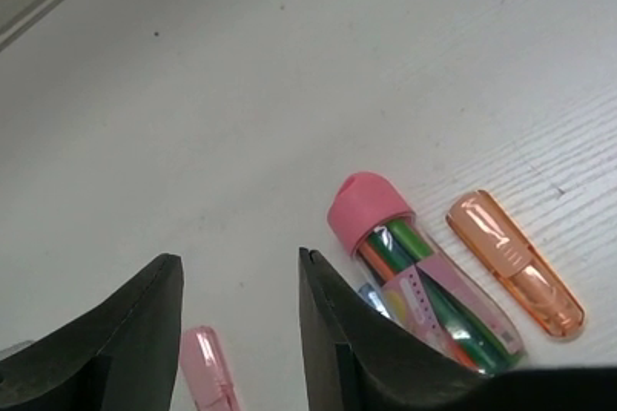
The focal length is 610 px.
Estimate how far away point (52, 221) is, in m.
0.493
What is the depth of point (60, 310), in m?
0.459
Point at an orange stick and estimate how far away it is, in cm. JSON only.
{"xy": [514, 266], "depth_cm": 30.1}
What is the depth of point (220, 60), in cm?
45.7
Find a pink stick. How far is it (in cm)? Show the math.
Location: (209, 385)
Opposite edges: (191, 395), (232, 381)
Size in the image = sqrt((232 - 191)**2 + (395 - 381)**2) = 43 px
Physical size ~ 2.8 cm
Depth = focal length * physical size / size in the image = 610 * 2.8 / 43 = 39.7 cm
